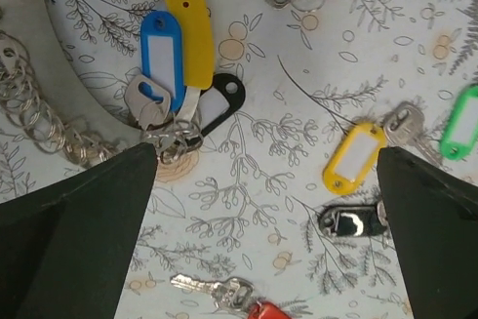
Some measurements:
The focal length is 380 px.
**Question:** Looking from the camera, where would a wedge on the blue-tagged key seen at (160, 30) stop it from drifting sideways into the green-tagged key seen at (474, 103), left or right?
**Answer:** right

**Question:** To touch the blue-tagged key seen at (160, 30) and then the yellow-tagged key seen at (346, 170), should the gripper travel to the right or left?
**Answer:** right

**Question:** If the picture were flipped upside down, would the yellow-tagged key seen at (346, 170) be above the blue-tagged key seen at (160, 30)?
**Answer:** yes

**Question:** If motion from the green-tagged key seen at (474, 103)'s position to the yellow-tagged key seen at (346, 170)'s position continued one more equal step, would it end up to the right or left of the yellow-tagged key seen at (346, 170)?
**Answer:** left

